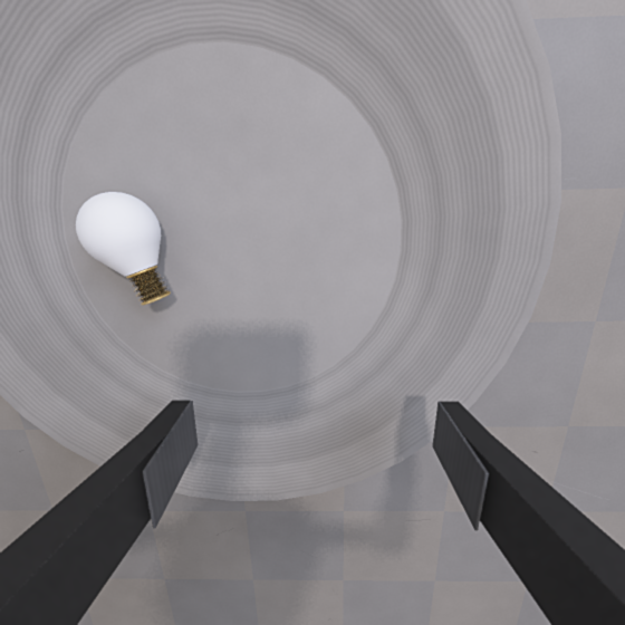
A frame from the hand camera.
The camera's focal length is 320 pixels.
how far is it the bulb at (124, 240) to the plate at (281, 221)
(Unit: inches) That's roughly 2.2 inches.
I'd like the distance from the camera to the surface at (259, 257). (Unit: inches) About 5.2 inches.
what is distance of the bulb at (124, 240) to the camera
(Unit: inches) 4.3 inches from the camera.
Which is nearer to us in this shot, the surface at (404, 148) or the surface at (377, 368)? That would be the surface at (404, 148).
